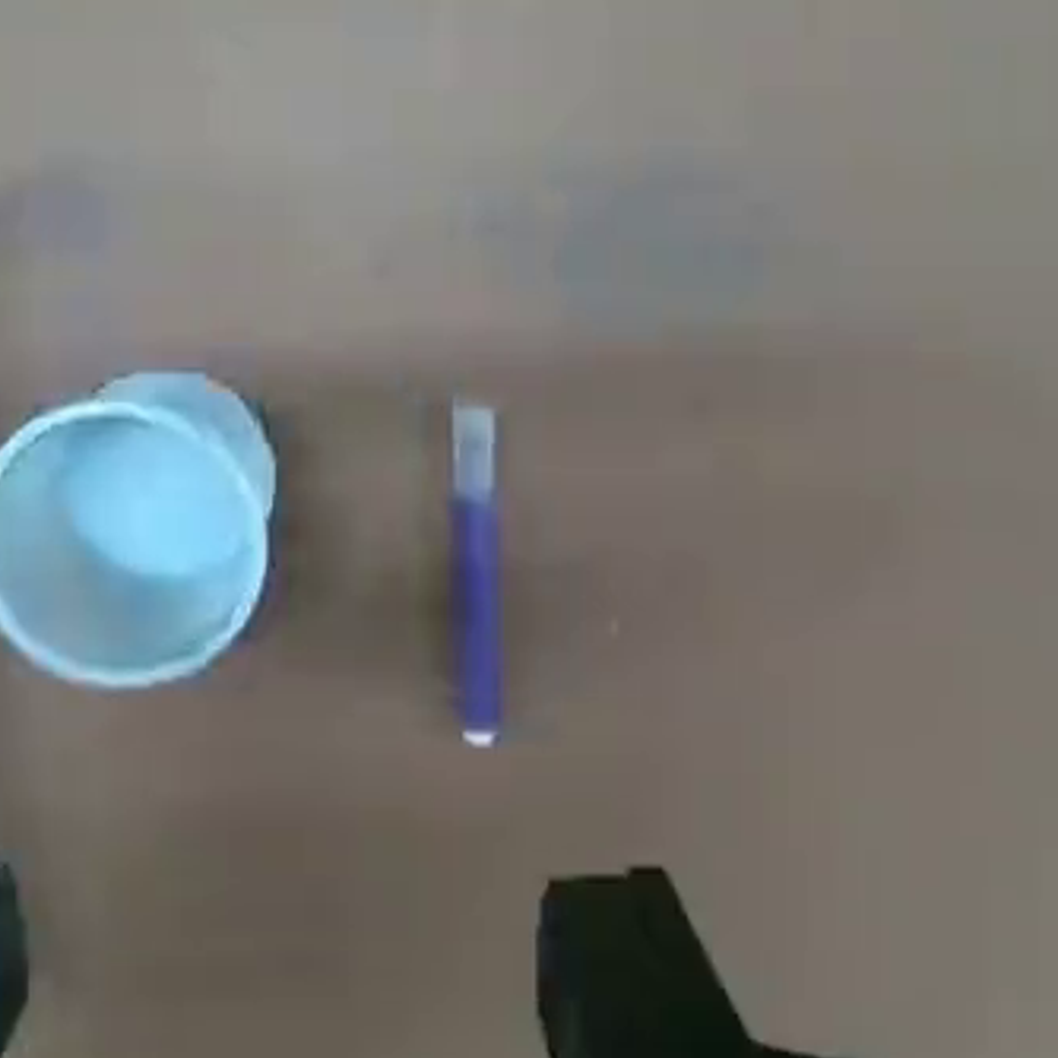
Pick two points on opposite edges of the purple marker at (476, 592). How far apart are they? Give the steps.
Physical size ≈ 13.3 cm
Edge pixels: (476, 403), (476, 745)
Size in pixels = 745 − 403 = 342 px
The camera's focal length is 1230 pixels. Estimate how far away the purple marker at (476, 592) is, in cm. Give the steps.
Distance = focal length × physical size ÷ size in pixels = 1230 × 13.3 ÷ 342 = 47.8 cm
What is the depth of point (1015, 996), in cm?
51.4
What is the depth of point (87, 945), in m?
0.506
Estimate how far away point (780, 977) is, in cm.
51.1
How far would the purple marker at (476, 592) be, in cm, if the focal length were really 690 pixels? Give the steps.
Distance = focal length × physical size ÷ size in pixels = 690 × 13.3 ÷ 342 = 26.8 cm
